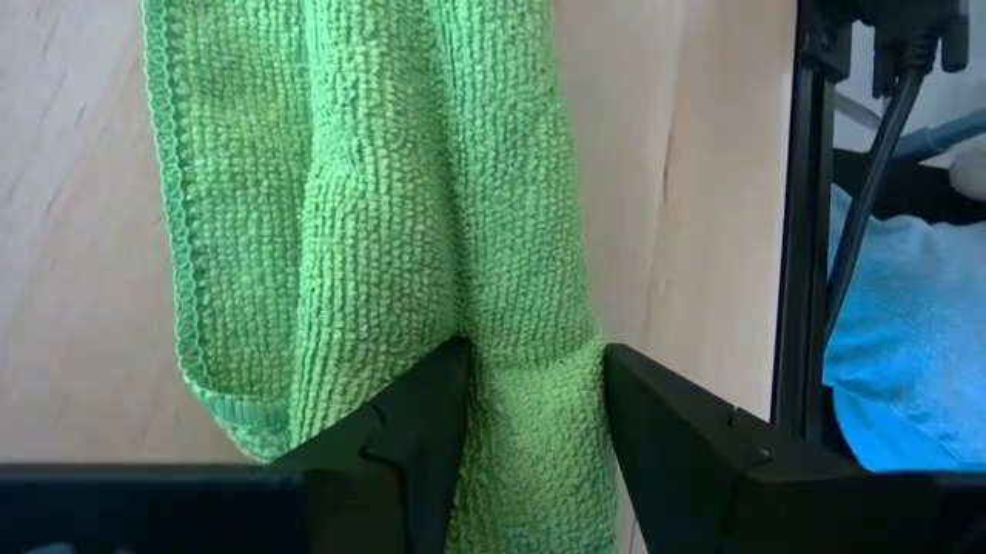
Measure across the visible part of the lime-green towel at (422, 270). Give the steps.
True size ~ 8.1 cm
Opposite edges: (177, 298), (583, 252)
Size in pixels = sqrt((583 - 177)**2 + (298 - 252)**2) = 409 px
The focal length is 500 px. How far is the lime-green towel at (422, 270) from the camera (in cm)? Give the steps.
Depth = focal length * true size / size in pixels = 500 * 8.1 / 409 = 9.9 cm
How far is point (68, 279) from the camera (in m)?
0.09
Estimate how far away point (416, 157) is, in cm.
10.0
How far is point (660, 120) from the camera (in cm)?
14.9
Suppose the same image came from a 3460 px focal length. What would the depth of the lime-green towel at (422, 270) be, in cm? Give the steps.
Depth = focal length * true size / size in pixels = 3460 * 8.1 / 409 = 68.5 cm
